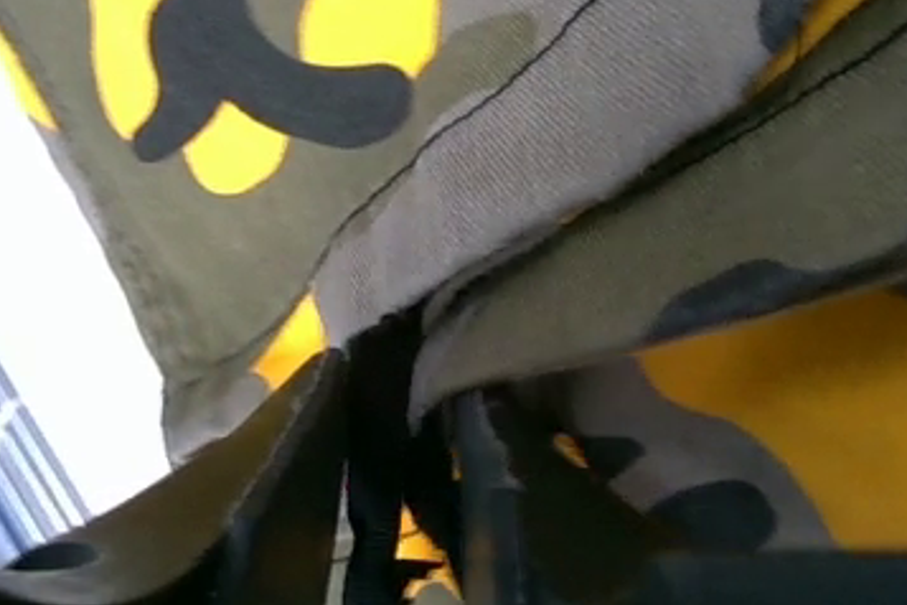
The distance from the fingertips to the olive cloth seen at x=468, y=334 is 2 cm.
